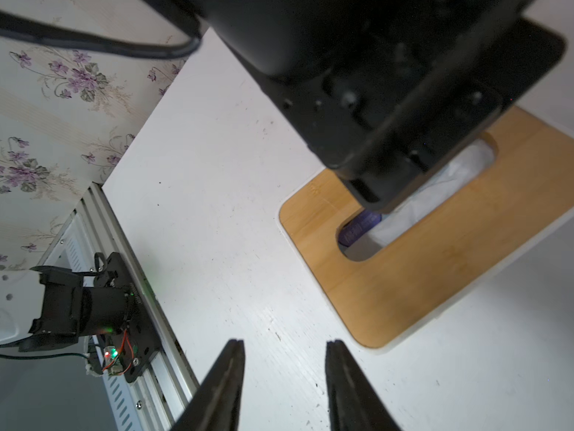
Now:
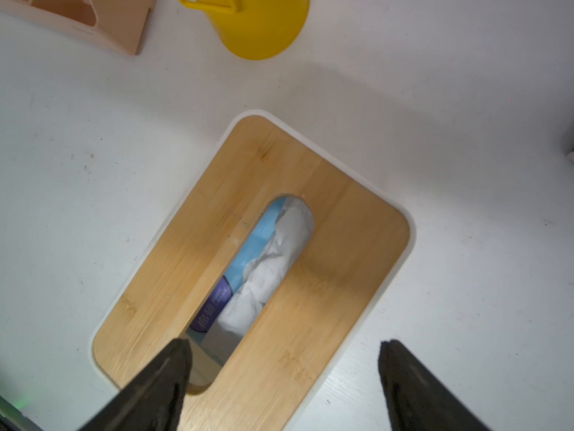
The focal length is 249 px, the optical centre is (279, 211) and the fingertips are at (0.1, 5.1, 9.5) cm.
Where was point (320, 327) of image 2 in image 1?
[493, 232]
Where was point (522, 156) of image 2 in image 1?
out of view
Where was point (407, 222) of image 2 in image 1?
out of view
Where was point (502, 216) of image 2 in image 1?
out of view
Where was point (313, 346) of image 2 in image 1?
[484, 246]
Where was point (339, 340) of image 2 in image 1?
[516, 245]
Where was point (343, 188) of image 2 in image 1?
[535, 130]
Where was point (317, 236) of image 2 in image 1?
[497, 165]
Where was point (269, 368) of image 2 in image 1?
[431, 257]
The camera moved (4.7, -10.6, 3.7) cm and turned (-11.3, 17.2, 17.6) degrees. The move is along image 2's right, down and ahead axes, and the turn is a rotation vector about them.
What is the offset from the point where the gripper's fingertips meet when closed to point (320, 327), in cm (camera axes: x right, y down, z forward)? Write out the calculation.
Same point in image 1: (493, 232)
Lens distortion: small
Without the rotation = (493, 232) rotated by (11.3, -17.2, -17.6) degrees = (381, 138)
Shift in y = 138 - 327 = -189 px
Pixels from centre = 138 - 211 = -73 px
Depth = (focal length * move down - pixels from centre * move ahead) / shift = (249 * (-10.6) - (-73) * 3.7) / (-189) = (-2639.4 - (-270.1)) / (-189) = -2369.3 / (-189) = 12.5 cm
Right of the camera ~ 2.0 cm
Down from the camera ~ 5.4 cm
From the fingertips = (right, down, depth) - fingertips = (2.0, 5.4, 12.5) - (0.1, 5.1, 9.5) = (1.9, 0.3, 3.0) cm
Would closing now pinch that exact spot? no
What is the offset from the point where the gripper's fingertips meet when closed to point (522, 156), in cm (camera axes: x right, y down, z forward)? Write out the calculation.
Same point in image 1: out of view, so can't triangulate
Estimated depth ~ 19.1 cm
Right of the camera ~ 18.7 cm
Down from the camera ~ -3.9 cm
From the fingertips = (right, down, depth) - fingertips = (18.7, -3.9, 19.1) - (0.1, 5.1, 9.5) = (18.6, -9.0, 9.6) cm
Would closing now pinch that exact spot? no
